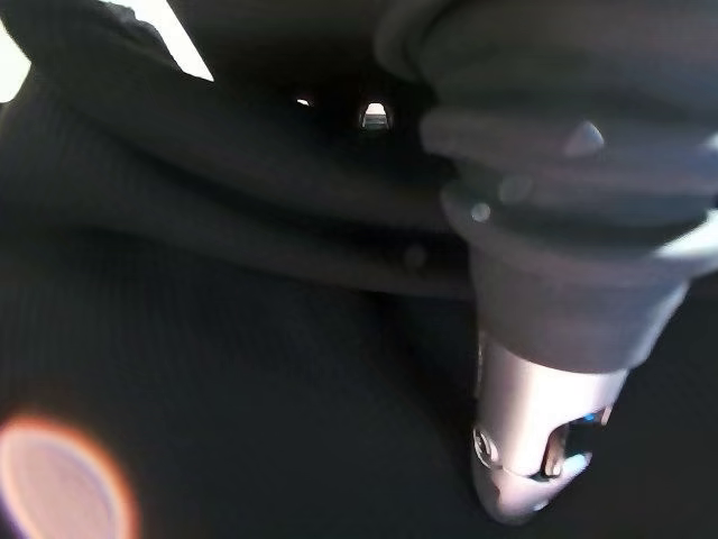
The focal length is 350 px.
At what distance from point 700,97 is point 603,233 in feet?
0.07

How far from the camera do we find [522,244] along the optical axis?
6.3cm

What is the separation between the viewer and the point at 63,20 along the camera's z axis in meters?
0.10

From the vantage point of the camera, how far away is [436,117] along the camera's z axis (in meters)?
0.06

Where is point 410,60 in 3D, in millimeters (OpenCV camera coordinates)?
(7, -47, 72)

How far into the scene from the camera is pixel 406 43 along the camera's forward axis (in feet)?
0.23

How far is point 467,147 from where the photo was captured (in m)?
0.06

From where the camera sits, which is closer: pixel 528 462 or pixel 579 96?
pixel 579 96

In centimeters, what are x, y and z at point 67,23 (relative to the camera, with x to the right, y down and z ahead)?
(-8.4, -7.5, 9.5)

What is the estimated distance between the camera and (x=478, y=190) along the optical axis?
0.216ft

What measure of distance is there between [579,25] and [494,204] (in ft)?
0.09

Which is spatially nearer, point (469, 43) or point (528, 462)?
point (469, 43)

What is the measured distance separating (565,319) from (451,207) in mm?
30

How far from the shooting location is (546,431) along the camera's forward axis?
7.1 centimetres

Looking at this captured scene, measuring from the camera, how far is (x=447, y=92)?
6.3cm

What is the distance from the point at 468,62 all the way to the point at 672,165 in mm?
33

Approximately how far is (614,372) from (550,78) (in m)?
0.05

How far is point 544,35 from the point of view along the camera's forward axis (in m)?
0.05

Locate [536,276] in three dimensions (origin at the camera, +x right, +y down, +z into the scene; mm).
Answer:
(29, -3, 64)
